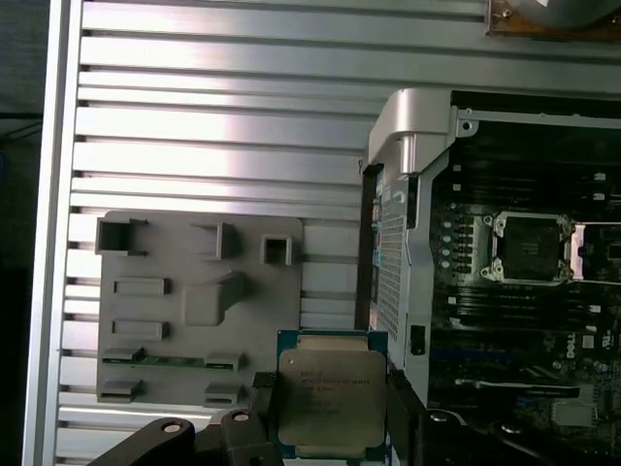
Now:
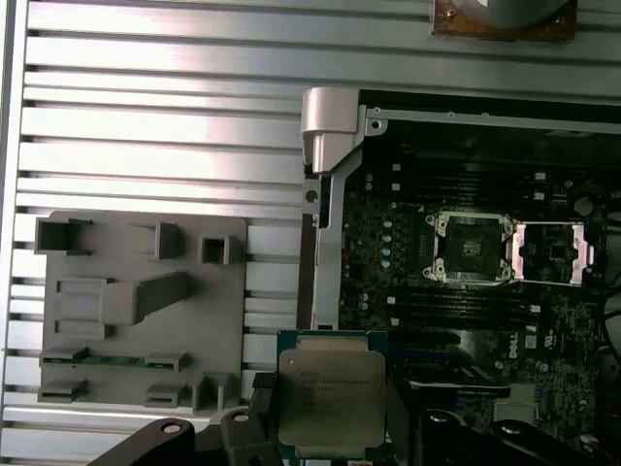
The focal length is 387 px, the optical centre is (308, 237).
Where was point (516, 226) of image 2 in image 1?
[575, 227]
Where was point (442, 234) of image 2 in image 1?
[501, 234]
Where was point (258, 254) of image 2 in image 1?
[314, 255]
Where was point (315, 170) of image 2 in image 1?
[404, 171]
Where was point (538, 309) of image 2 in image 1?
[598, 309]
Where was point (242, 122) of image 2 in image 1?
[297, 122]
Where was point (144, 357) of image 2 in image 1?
[202, 358]
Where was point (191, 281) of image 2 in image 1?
[248, 281]
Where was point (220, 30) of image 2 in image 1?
[275, 30]
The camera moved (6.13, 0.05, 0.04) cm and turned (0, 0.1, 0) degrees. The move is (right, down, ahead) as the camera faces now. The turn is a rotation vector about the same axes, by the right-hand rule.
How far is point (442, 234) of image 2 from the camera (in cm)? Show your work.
Same point in image 1: (501, 234)
Lens distortion: small
With the camera's turn undone = (501, 234) rotated by (0, -0.1, 0) degrees = (500, 234)
Parallax in x = 500 - 442 = 58 px
Pixels from centre = 500 - 308 = 192 px
Depth = (focal length · move right - pixels from centre · move ahead) / parallax = (387 · 6.13 - 192 · 0.04) / 58 = (2372.31 - 7.68) / 58 = 2364.63 / 58 = 40.8 cm
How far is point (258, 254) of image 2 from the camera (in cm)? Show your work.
Same point in image 1: (314, 255)
Lens distortion: small
With the camera's turn undone = (314, 255) rotated by (0, -0.1, 0) degrees = (313, 255)
Parallax in x = 313 - 258 = 55 px
Pixels from centre = 313 - 308 = 5 px
Depth = (focal length · move right - pixels from centre · move ahead) / parallax = (387 · 6.13 - 5 · 0.04) / 55 = (2372.31 - 0.2) / 55 = 2372.11 / 55 = 43.1 cm
